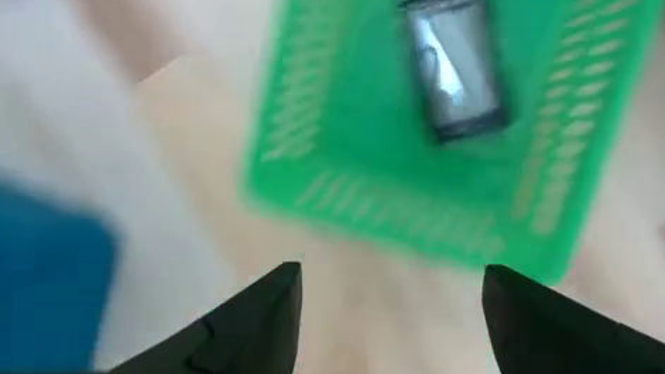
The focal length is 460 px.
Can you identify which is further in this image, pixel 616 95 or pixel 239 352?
pixel 616 95

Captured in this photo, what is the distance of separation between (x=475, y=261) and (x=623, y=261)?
0.10 meters

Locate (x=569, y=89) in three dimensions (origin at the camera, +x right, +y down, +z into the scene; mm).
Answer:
(94, -39, 180)

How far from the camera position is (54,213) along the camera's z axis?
0.24 m

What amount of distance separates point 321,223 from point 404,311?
0.09 meters

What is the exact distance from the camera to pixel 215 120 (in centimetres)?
22.3

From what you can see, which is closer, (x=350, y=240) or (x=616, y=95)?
(x=616, y=95)

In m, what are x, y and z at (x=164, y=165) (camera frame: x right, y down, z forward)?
(-0.083, -0.010, 0.230)

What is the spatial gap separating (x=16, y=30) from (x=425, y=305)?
0.24 m

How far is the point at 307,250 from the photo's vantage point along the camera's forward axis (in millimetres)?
223

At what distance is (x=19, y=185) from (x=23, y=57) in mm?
65

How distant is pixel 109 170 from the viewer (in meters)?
0.23

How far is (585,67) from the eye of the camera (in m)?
0.17

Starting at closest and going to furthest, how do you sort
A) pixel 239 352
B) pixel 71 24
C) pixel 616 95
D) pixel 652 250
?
pixel 239 352, pixel 616 95, pixel 652 250, pixel 71 24

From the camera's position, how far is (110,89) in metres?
0.23

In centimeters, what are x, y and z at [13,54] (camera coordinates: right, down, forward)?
(-16.0, -6.6, 23.7)

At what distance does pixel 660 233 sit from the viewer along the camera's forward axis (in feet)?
0.64

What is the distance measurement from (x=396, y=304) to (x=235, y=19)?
0.15 meters

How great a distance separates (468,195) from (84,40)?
0.20 metres

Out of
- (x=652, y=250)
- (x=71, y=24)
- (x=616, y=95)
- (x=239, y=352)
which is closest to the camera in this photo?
(x=239, y=352)

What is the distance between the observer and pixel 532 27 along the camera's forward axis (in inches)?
7.61

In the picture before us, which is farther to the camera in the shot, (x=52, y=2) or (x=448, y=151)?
(x=52, y=2)

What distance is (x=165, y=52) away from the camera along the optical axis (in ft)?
0.73
